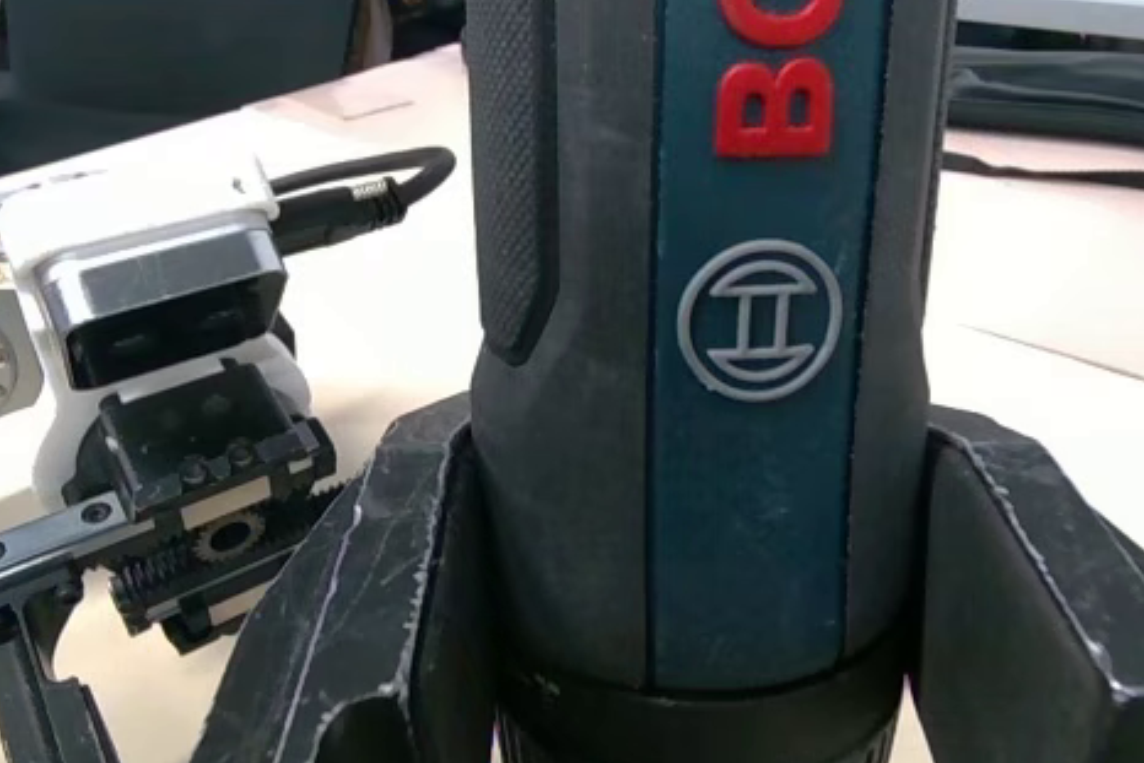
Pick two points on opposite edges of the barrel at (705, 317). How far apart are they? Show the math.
Real size ≈ 3.2 cm
Edge pixels: (482, 317), (921, 317)
Size in pixels = 921 − 482 = 439 px
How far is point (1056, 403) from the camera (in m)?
0.32
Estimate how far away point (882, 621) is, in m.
0.08
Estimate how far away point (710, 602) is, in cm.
7.1
